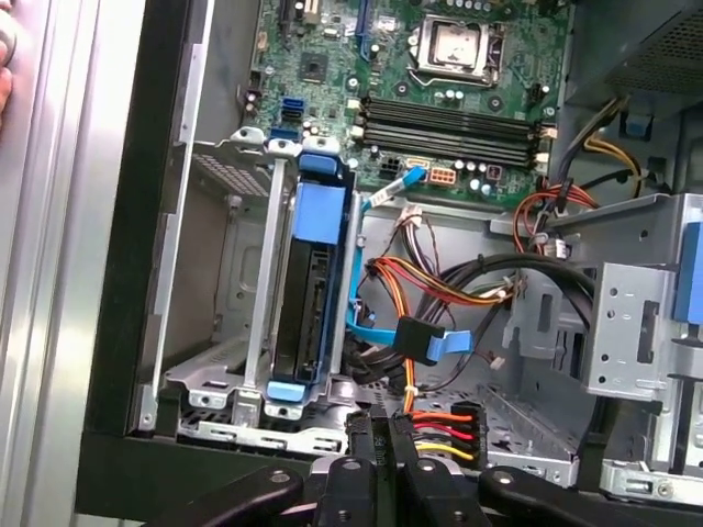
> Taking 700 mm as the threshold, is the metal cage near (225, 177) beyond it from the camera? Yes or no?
no
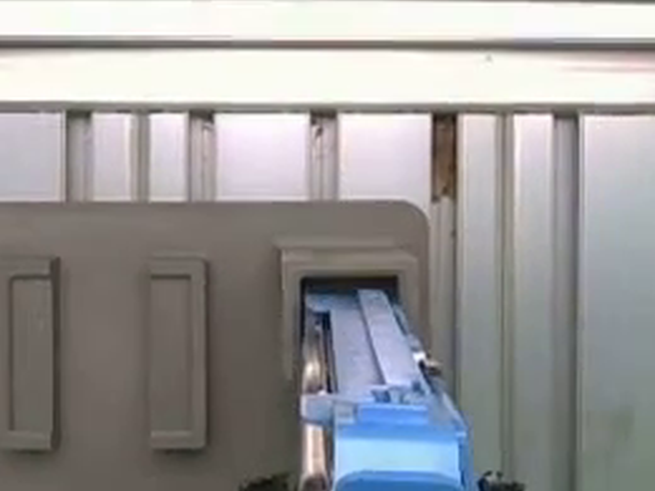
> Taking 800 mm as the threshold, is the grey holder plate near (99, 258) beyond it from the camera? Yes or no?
no
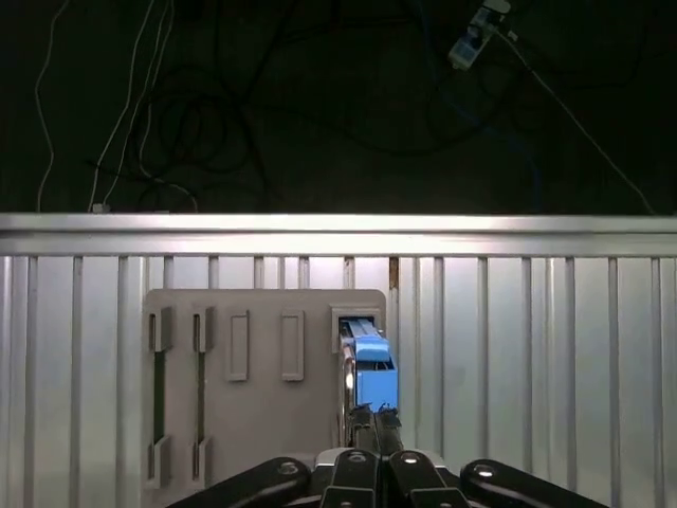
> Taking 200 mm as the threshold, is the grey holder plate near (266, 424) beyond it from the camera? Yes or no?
yes
